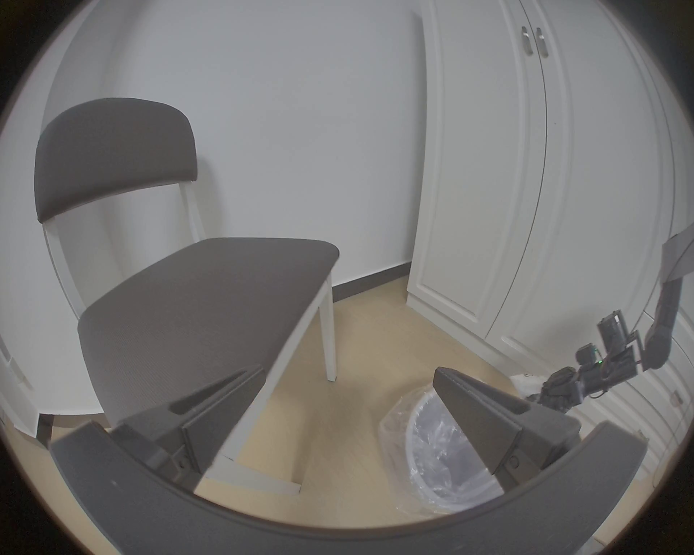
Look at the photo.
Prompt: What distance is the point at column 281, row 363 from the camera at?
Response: Approximately 15.8cm.

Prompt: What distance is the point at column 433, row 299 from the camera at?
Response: Approximately 73.0cm.

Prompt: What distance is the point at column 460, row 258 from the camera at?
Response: Approximately 58.4cm.

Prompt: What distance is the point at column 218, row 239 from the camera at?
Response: Approximately 38.2cm.

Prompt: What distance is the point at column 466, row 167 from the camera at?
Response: Approximately 46.6cm.

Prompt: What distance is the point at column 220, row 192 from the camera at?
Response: Approximately 47.0cm.

